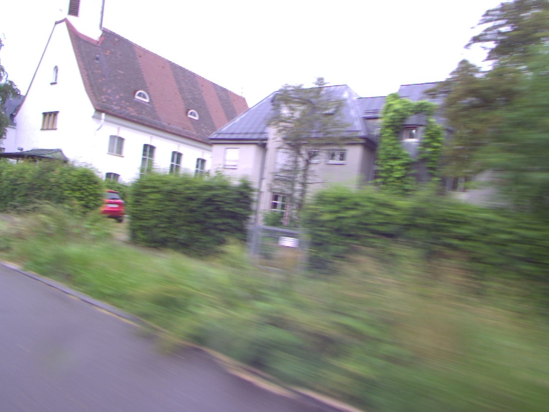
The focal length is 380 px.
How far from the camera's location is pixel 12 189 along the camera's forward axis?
17.8m

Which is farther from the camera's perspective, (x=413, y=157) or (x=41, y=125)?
(x=41, y=125)

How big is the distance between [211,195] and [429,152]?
11106 millimetres

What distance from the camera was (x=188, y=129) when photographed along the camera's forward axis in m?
33.0

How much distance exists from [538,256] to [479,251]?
837 millimetres

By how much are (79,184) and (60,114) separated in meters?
17.1

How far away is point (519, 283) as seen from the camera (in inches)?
234

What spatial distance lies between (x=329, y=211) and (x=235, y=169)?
16.9 m

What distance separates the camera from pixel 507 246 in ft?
20.0

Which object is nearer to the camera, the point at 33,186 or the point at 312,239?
the point at 312,239

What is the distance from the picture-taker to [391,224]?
24.3 feet

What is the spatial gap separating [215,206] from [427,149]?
1082cm

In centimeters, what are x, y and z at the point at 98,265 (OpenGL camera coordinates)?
(-305, -99, -673)

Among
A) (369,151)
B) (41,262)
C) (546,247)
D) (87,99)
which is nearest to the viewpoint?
(546,247)

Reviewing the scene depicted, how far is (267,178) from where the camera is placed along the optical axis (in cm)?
2191

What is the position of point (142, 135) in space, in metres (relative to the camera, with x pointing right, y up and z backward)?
(-9.79, 5.04, -29.02)

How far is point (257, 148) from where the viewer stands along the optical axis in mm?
23555

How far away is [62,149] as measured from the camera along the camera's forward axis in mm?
27914

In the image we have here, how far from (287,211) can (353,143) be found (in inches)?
209

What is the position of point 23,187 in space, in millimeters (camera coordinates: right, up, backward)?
(-10800, 760, -16978)

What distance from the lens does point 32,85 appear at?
3163 centimetres

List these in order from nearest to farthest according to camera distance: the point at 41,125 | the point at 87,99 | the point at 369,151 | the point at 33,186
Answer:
1. the point at 33,186
2. the point at 369,151
3. the point at 87,99
4. the point at 41,125

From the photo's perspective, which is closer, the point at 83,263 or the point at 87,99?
the point at 83,263
